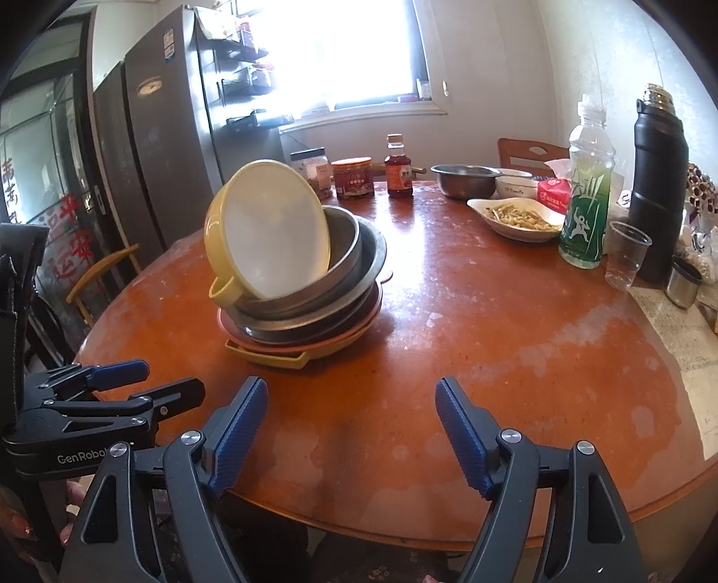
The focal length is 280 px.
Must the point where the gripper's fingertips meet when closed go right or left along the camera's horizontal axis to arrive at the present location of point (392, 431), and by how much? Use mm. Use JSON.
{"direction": "right", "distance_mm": 23}

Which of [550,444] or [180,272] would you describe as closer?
[550,444]

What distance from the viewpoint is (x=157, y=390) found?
11.8 cm

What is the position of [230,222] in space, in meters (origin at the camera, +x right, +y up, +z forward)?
(-0.079, 0.053, 0.157)

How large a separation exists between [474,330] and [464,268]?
0.361 ft

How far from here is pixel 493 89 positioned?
3.059 feet

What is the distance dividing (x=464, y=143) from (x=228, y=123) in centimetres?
113.5

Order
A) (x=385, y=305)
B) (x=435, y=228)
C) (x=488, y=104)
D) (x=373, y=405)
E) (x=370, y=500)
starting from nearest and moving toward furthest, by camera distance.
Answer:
(x=370, y=500), (x=373, y=405), (x=385, y=305), (x=435, y=228), (x=488, y=104)

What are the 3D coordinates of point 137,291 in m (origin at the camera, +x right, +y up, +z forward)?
(-0.407, 0.028, 0.403)

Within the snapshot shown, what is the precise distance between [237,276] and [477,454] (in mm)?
156

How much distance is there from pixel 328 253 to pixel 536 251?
0.294 meters

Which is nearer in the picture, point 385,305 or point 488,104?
point 385,305

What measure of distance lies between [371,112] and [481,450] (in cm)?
153.1

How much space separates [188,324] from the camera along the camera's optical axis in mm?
290

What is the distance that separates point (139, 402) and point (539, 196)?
0.600m

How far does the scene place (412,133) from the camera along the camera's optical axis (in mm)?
1202

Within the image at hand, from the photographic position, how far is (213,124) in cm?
83.4

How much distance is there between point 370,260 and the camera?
7.82 inches

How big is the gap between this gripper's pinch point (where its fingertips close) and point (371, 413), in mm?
58

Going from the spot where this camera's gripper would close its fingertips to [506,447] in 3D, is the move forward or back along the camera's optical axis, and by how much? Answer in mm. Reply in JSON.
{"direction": "back", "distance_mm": 62}

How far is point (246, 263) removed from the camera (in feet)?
0.562

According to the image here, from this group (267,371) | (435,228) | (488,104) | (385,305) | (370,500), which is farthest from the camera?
(488,104)

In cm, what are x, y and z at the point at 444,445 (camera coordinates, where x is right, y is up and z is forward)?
(5.5, -8.4, 14.6)

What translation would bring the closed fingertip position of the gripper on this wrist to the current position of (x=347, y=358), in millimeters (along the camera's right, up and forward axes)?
(-7, -5, 90)

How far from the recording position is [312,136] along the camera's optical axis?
1.312 meters

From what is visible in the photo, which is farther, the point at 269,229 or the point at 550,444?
the point at 269,229

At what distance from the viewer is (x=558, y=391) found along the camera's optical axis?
0.155 m
